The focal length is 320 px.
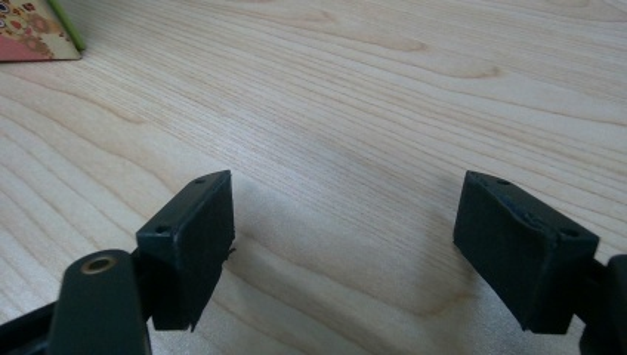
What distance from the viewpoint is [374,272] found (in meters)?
0.100

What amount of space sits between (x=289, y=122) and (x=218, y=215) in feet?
0.194

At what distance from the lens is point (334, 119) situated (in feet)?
0.423

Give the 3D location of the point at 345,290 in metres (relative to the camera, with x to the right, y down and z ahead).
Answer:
(0.010, 0.035, 0.098)

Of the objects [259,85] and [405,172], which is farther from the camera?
[259,85]

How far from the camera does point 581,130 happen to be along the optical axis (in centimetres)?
12.1

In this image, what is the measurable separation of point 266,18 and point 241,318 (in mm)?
139

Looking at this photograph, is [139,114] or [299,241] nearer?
[299,241]

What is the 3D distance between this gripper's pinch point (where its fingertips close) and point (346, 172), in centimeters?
1.0

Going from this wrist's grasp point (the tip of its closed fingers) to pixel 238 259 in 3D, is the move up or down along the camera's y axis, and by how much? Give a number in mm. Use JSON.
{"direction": "down", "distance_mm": 20}

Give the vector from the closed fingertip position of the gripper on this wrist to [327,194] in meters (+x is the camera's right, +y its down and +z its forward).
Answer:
(-0.004, 0.000, 0.001)

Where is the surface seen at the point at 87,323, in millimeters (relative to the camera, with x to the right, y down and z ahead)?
(-33, 21, 46)

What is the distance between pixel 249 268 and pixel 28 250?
0.076m

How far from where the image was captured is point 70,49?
14.9 cm

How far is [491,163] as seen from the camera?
116mm

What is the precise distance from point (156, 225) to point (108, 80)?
0.115m

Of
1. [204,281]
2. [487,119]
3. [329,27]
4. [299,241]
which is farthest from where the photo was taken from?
[329,27]

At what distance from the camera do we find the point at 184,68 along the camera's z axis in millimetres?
146

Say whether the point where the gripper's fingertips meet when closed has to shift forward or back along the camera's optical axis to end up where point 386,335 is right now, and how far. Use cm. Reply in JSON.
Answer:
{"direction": "back", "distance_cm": 2.1}

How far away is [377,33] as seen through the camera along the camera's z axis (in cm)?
15.2

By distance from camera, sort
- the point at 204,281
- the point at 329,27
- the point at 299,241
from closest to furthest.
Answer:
the point at 204,281
the point at 299,241
the point at 329,27

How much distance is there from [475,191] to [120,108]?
0.139 meters

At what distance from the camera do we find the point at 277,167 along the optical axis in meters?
0.119

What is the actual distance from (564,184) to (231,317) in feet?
0.392

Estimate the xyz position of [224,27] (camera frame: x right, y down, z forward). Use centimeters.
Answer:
(-4.4, -7.4, 15.9)

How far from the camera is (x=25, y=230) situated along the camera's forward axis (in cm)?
11.1

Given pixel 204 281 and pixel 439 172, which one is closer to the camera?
pixel 204 281
